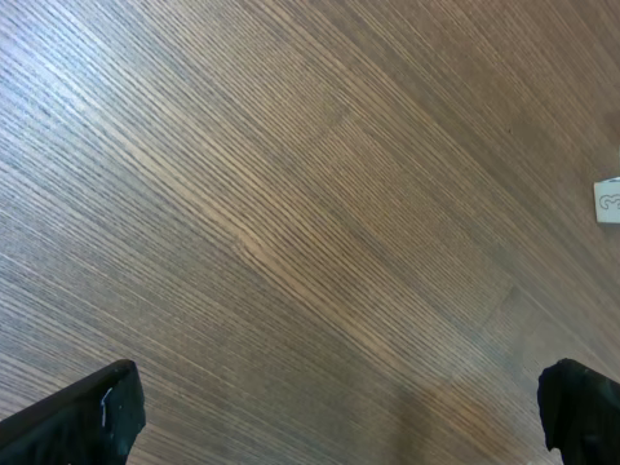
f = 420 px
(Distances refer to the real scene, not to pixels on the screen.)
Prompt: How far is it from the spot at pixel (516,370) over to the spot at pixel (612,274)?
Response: approx 11.5 cm

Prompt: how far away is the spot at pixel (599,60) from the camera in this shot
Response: 29.2 cm or so.

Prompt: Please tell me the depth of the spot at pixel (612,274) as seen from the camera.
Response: 30.6 cm.

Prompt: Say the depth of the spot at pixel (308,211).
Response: Looks like 23.4 cm.

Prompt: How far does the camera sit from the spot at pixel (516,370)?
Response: 28.2 cm from the camera.

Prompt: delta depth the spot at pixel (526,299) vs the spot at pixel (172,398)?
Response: The gap is 6.3 cm.

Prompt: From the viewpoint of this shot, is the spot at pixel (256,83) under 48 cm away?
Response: yes

